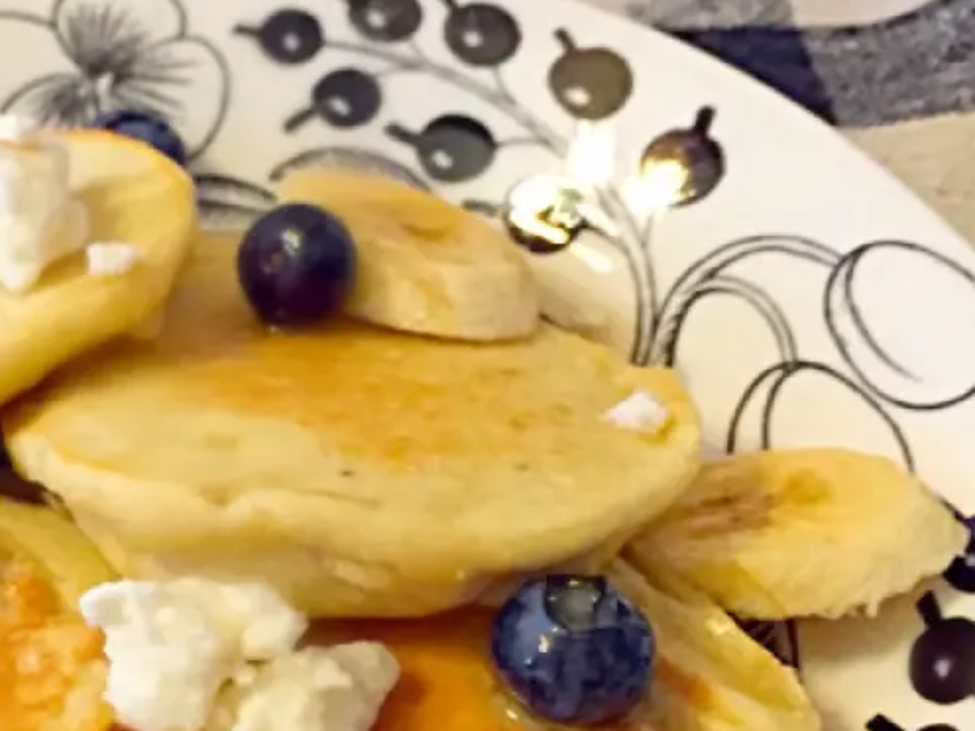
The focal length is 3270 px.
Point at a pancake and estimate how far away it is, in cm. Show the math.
Location: (350, 454)
Edges: (8, 435), (692, 470)
Size in pixels = √((692 − 8)² + (470 − 435)²) = 685 px
Real size ≈ 8.3 cm
Distance from the camera = focal length × real size / size in pixels = 3270 × 8.3 / 685 = 39.6 cm
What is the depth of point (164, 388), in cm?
40.5
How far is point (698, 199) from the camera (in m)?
0.451
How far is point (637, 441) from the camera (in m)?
0.404
